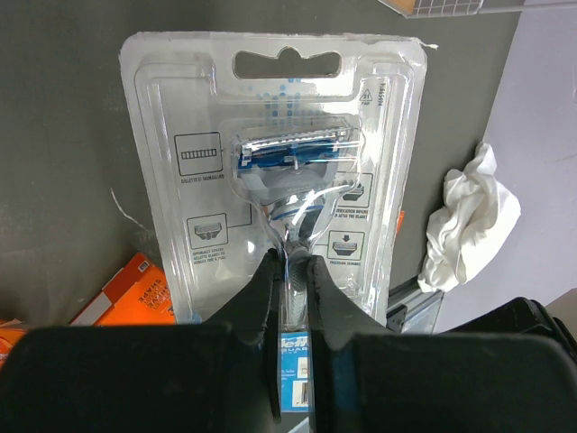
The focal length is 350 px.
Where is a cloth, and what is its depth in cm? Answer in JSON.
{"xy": [467, 230], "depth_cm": 58.8}
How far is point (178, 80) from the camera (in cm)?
9.8
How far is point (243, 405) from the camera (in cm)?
5.0
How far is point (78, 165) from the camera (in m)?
0.20
